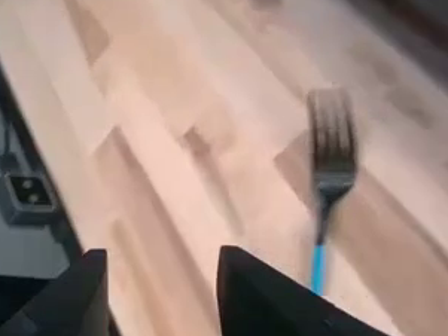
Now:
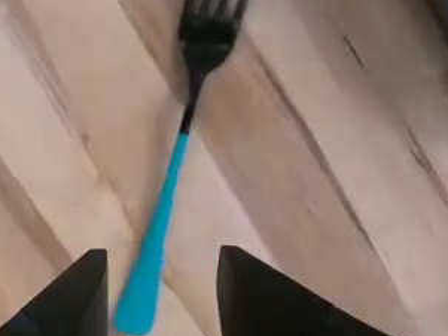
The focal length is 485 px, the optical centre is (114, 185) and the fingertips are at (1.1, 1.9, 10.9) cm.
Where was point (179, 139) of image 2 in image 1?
[317, 250]
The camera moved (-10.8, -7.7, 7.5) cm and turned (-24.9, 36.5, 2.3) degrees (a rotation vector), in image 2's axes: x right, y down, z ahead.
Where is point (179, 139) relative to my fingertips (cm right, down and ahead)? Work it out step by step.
Match in image 1: (317, 250)
Lens distortion: small
Without the rotation = (317, 250) rotated by (24.9, -36.5, -2.3) degrees = (-11, 27)
Parallax in x = -11 - 179 = -190 px
Pixels from centre = -11 - 114 = -125 px
Depth = (focal length · move right - pixels from centre · move ahead) / parallax = (485 · (-10.8) - (-125) · 7.5) / (-190) = (-5238 - (-937.5)) / (-190) = -4300.5 / (-190) = 22.6 cm
Right of the camera = (x - centre x) · depth / focal length = (179 - 114) · 22.6 / 485 = 3.0 cm
Down from the camera = (y - centre y) · depth / focal length = (139 - 185) · 22.6 / 485 = -2.1 cm
Offset = (right, down, depth) - fingertips = (3.0, -2.1, 22.6) - (1.1, 1.9, 10.9) = (1.9, -4.0, 11.7) cm
Is that point where the fingertips would close? no
